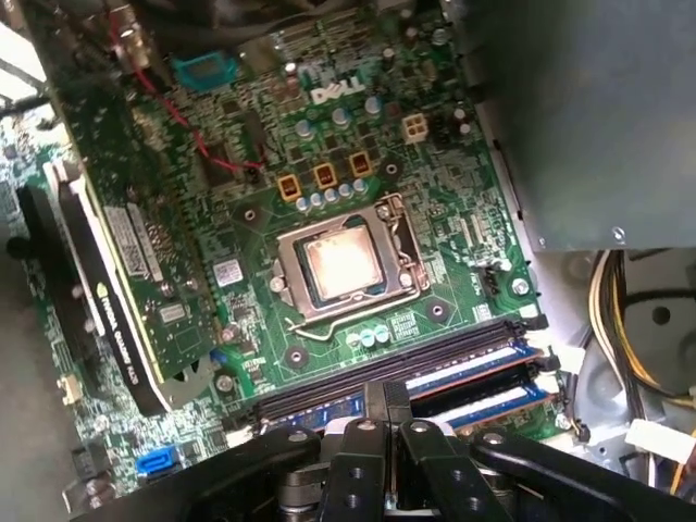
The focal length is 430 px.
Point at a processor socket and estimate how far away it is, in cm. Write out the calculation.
Position in the image: (351, 263)
Endpoints: (280, 295), (416, 244)
Span in pixels = √((416 − 280)² + (295 − 244)²) = 145 px
Actual span ≈ 7.3 cm
Depth = focal length × actual span / span in pixels = 430 × 7.3 / 145 = 21.6 cm
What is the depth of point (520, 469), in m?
0.099
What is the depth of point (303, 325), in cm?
21.5
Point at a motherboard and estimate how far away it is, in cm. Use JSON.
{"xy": [298, 238], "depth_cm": 21.3}
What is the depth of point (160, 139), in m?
0.216
